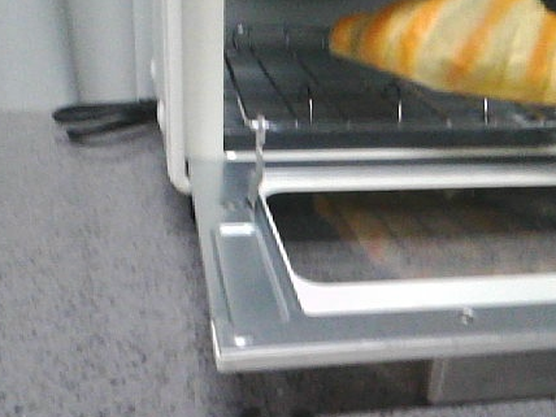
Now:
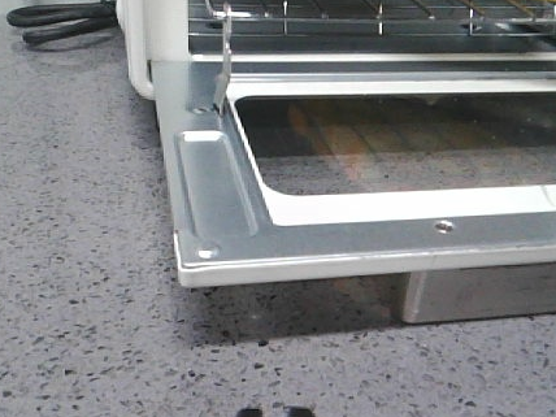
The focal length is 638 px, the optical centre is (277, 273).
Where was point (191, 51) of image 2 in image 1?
[225, 150]
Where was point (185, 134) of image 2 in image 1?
[220, 228]
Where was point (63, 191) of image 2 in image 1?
[103, 276]
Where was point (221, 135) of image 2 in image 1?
[254, 229]
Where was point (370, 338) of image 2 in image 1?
out of view
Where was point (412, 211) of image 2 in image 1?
[433, 296]
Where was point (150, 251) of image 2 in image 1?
[184, 332]
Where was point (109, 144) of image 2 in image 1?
[146, 232]
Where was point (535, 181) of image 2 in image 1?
[553, 267]
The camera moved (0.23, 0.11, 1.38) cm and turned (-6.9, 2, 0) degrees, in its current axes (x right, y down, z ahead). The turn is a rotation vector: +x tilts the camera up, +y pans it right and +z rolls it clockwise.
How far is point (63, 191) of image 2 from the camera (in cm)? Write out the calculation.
Same point in image 1: (103, 276)
Lens distortion: small
Corrected for the turn = (103, 276) rotated by (6.9, -2, 0) degrees = (78, 198)
Shift in x = 78 - 63 = 15 px
Pixels from centre = 78 - 277 = -199 px
Depth = (focal length * move right - pixels from centre * move ahead) / shift = (638 * 0.23 - (-199) * 1.38) / 15 = (146.74 - (-274.62)) / 15 = 421.36 / 15 = 28.1 cm
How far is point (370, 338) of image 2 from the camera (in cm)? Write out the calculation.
Same point in image 1: out of view, so can't triangulate
Depth ≈ 20.3 cm
